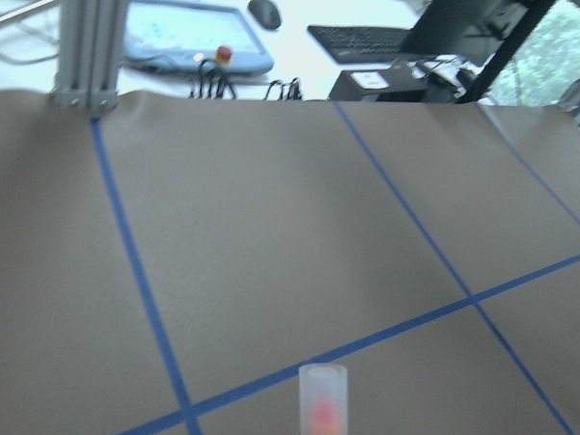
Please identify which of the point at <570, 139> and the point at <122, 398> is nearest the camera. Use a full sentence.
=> Comparing the point at <570, 139> with the point at <122, 398>, the nearer to the camera is the point at <122, 398>.
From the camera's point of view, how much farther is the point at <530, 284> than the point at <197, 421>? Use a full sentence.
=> The point at <530, 284> is more remote from the camera than the point at <197, 421> by 13.6in.
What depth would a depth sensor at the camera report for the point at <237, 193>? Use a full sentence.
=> Along the camera's viewing axis, the point at <237, 193> is 25.0in out.
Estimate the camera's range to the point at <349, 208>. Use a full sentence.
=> The depth of the point at <349, 208> is 27.7in.
